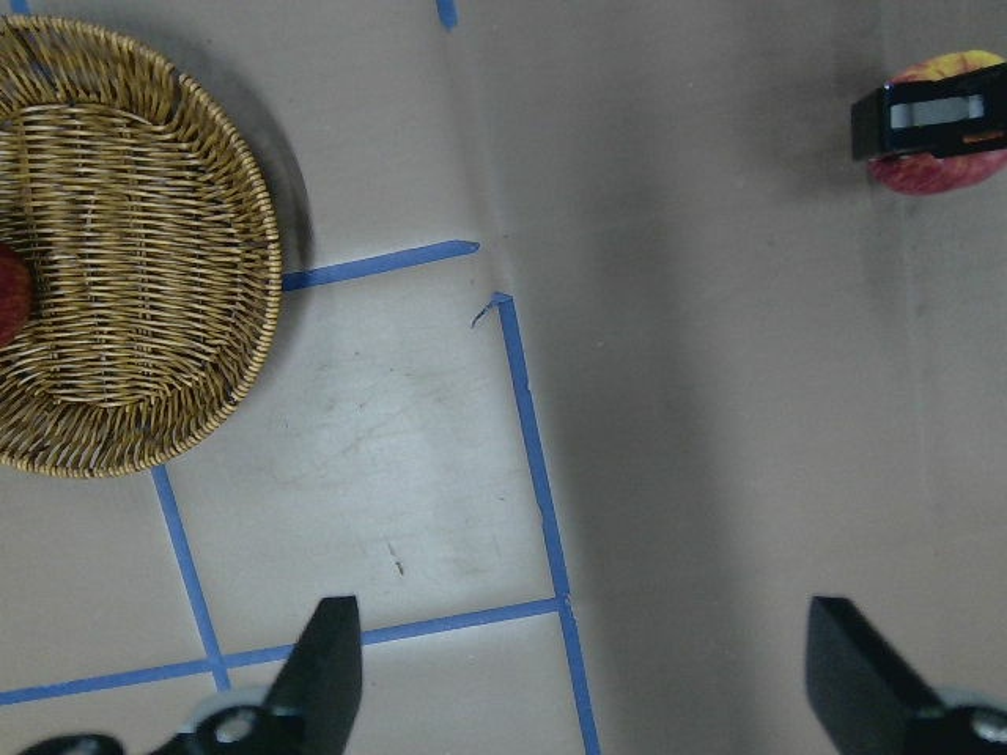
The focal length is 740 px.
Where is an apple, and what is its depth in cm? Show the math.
Pixel: (16, 279)
Opposite edges: (15, 254), (15, 337)
Span in pixels = 337 - 254 = 83 px
True span ≈ 4.6 cm
Depth = focal length * true span / span in pixels = 740 * 4.6 / 83 = 41.0 cm
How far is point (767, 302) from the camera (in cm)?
43.5
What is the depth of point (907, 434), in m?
0.453
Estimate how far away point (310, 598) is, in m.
0.479
